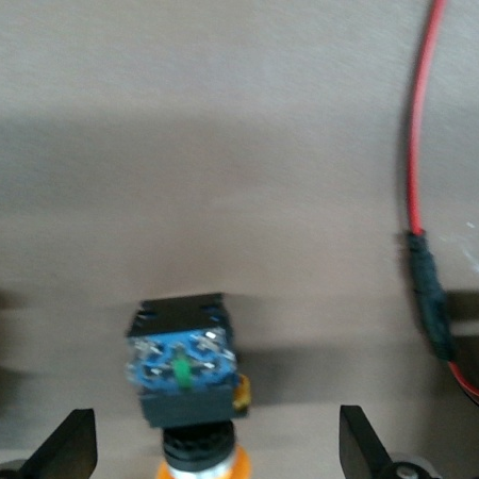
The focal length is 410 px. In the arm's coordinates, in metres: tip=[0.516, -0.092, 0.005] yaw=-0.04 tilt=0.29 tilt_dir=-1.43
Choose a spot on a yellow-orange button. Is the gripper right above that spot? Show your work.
Yellow-orange button: at (188, 409)
Going straight down, the gripper lands at: (220, 416)
Error right in the picture ~ -0.011 m
Error up in the picture ~ 0.015 m
Picture right, in the arm's axes = (cos(yaw), sin(yaw)) = (cos(-0.04), sin(-0.04)) = (0.999, -0.040)
Picture up, in the arm's axes = (-sin(yaw), cos(yaw)) = (0.040, 0.999)
Move = error right * picture right + error up * picture up = -0.011 * (0.999, -0.040) + 0.015 * (0.040, 0.999) = (-0.010, 0.015) m
Target = tip + move = (0.516, -0.092) + (-0.010, 0.015) = (0.506, -0.077) m
Distance to move = sqrt((-0.010)**2 + 0.015**2) = 0.018 m
Lined up (within 0.02 m)? 0.018 < 0.02, so yes
